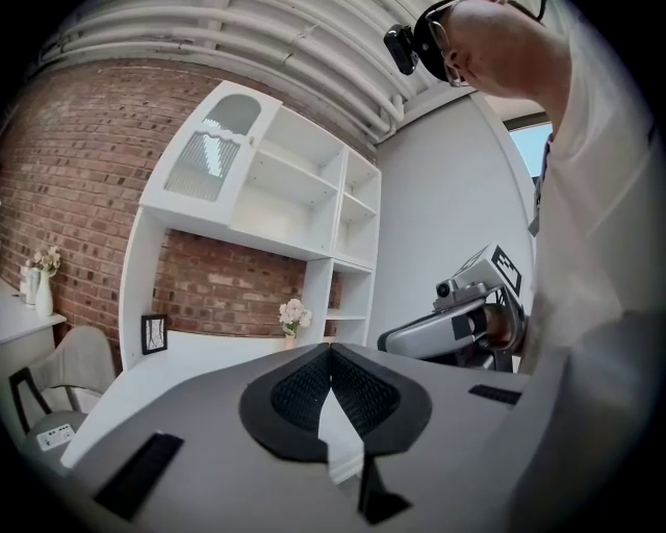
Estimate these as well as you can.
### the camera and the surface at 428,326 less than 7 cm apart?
no

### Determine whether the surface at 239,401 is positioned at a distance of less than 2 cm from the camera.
no

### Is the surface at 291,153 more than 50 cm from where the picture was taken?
yes

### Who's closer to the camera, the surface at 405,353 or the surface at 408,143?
the surface at 405,353

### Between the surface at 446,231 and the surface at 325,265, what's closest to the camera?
the surface at 325,265

